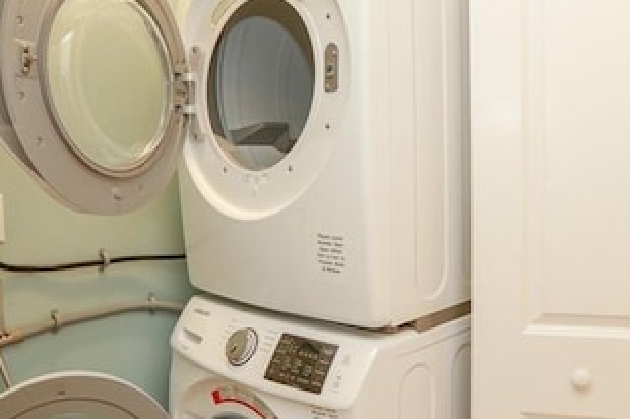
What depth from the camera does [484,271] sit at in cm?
119

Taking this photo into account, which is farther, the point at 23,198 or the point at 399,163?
the point at 23,198

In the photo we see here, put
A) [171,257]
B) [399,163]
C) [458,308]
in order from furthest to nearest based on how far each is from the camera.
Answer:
1. [171,257]
2. [458,308]
3. [399,163]

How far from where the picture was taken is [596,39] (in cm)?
108

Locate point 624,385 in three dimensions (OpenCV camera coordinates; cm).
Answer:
(62, 35, 110)

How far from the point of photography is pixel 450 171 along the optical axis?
126cm

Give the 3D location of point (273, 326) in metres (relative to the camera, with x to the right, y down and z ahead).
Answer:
(-0.09, 0.27, 1.31)

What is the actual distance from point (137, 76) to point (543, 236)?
0.89 meters

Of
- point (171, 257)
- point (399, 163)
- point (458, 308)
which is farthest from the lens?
point (171, 257)

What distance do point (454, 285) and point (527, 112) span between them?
0.42 meters

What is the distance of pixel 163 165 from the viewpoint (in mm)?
1194

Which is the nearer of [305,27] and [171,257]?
[305,27]

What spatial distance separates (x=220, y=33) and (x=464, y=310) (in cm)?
89

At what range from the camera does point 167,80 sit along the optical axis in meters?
1.22

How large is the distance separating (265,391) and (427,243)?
0.47 metres

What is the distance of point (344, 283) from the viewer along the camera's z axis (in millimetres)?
1140

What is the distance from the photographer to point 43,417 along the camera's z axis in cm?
127

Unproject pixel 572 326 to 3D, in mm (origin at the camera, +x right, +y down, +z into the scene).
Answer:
(531, 240, 1137)

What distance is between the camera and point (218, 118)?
4.61 ft

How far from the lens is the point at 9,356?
1.52 m

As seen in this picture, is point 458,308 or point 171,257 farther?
point 171,257

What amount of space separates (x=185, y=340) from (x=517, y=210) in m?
0.89

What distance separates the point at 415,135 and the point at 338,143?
171 mm
